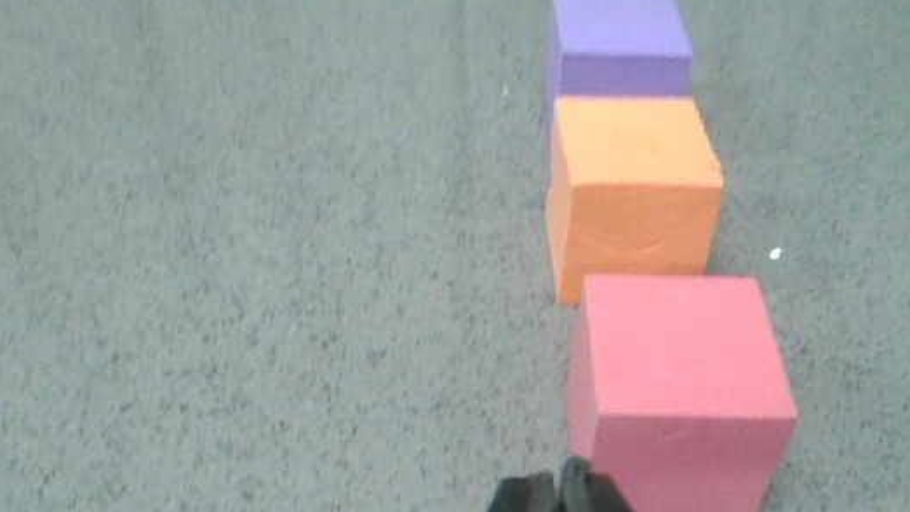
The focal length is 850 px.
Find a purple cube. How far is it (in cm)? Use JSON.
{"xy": [620, 42], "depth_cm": 39.7}
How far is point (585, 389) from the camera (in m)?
0.274
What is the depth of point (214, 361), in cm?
32.8
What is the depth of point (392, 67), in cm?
48.6
